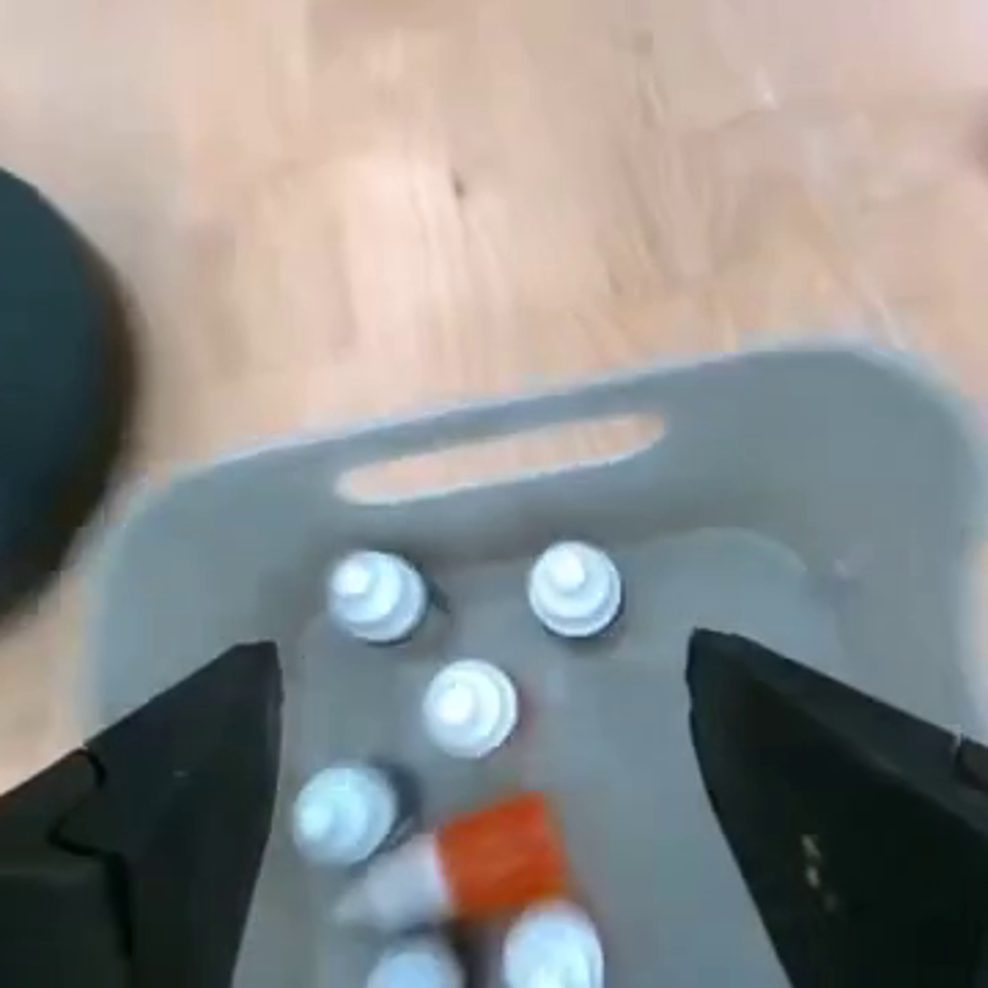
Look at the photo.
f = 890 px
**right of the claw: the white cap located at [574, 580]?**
Yes

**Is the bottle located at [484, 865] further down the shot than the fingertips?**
Yes.

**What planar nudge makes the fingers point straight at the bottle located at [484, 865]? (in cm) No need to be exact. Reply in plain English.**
Centering the claw on the bottle located at [484, 865] means moving it 1 centimeter right and 8 centimeters down.

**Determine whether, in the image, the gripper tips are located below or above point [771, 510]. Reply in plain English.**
In the image, the gripper tips are below point [771, 510].

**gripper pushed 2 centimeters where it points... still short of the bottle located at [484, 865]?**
Yes

